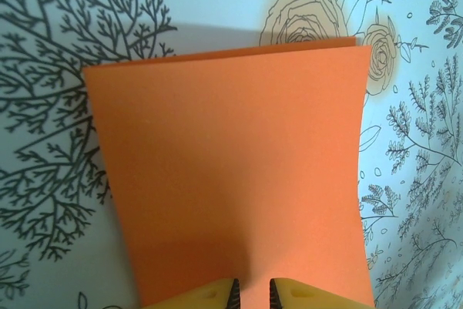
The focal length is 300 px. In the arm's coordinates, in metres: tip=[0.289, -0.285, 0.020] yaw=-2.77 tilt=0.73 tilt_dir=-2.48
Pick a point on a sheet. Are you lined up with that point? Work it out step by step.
Sheet: at (230, 149)
Where the gripper would land if it went straight down: (246, 284)
Offset right in the picture: about -0.006 m
Offset up in the picture: about 0.044 m
Picture right, in the arm's axes = (cos(yaw), sin(yaw)) = (cos(-2.77), sin(-2.77)) = (-0.932, -0.363)
Picture up, in the arm's axes = (-sin(yaw), cos(yaw)) = (0.363, -0.932)
Move = offset right * picture right + offset up * picture up = -0.006 * (-0.932, -0.363) + 0.044 * (0.363, -0.932) = (0.022, -0.039) m
Goal = tip + move = (0.289, -0.285) + (0.022, -0.039) = (0.311, -0.324) m
Distance to move = sqrt(0.022^2 + (-0.039)^2) = 0.045 m
Lined up (within 0.02 m)? 0.045 >= 0.02, so no
